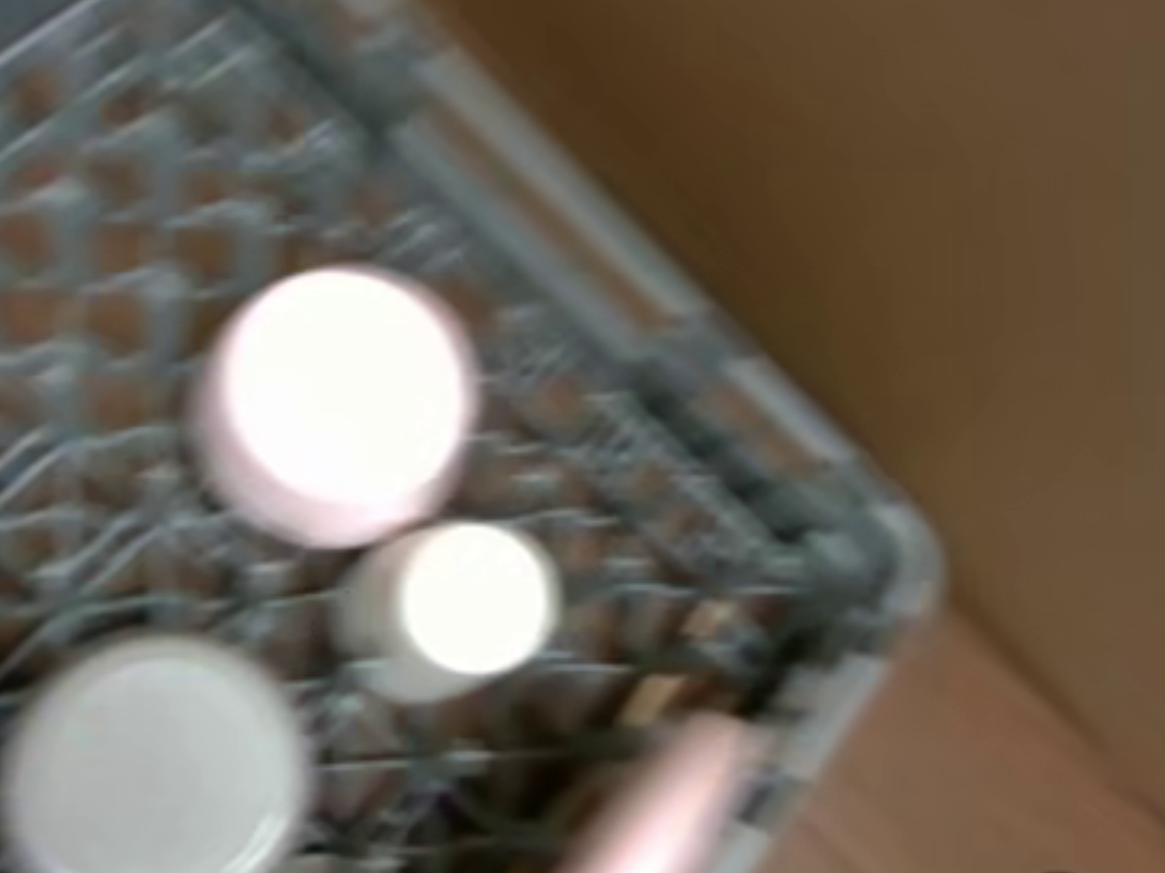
Prompt: Could you estimate how far the small white cup near x=450, y=601 is from the camera?
Response: 0.386 metres

Prompt: Estimate the small white cup near x=450, y=601's real width, not how big it looks in the image.
Response: 0.061 metres

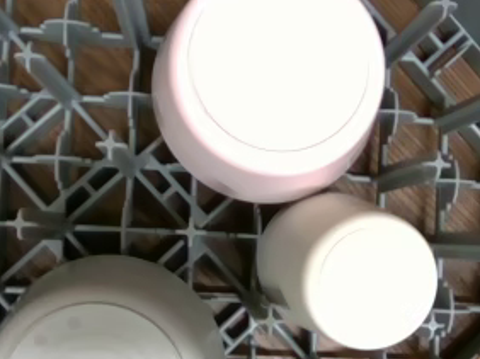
Prompt: Could you estimate how far the small white cup near x=346, y=261 is from the camera?
Response: 0.223 metres

